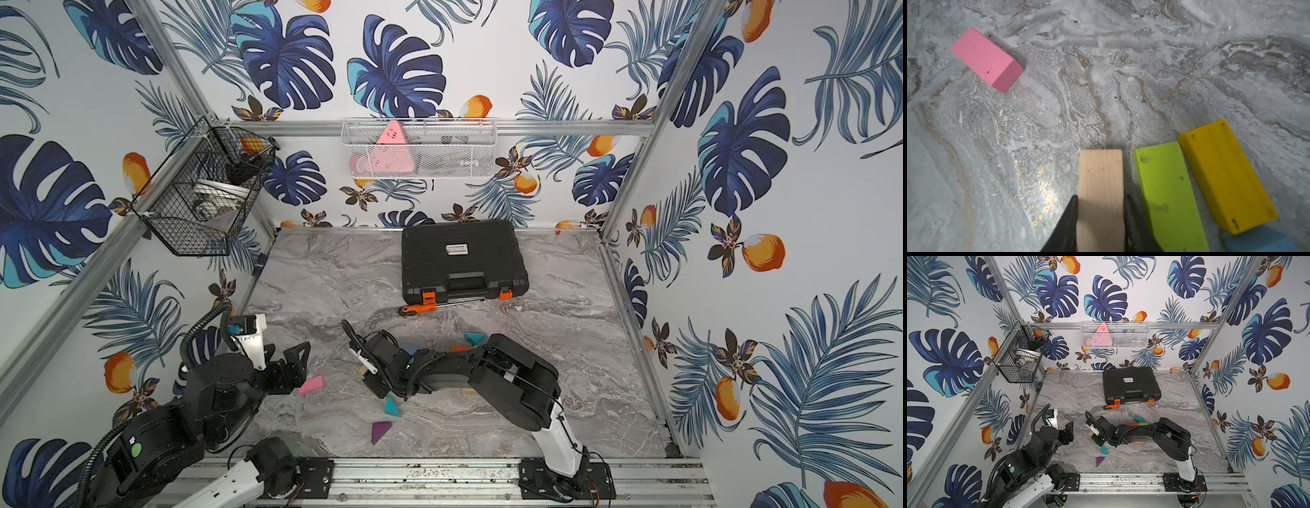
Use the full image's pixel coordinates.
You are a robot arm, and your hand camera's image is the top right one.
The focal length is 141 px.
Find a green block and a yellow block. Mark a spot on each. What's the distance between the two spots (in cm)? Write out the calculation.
Green block: at (1166, 196), depth: about 8.6 cm
Yellow block: at (1225, 174), depth: about 8.7 cm
Gap across the image: about 3.9 cm
Depth gap = 8.7 - 8.6 = 0.1 cm
Straight-line distance = sqrt(gap across the image^2 + depth gap^2) = sqrt(3.9^2 + 0.1^2) = 3.9 cm
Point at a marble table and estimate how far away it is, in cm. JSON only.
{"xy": [1124, 65], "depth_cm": 12.3}
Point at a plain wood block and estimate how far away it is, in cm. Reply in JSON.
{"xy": [1100, 174], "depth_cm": 8.9}
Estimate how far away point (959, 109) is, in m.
0.123
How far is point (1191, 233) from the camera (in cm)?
8.1
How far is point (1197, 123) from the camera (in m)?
0.107
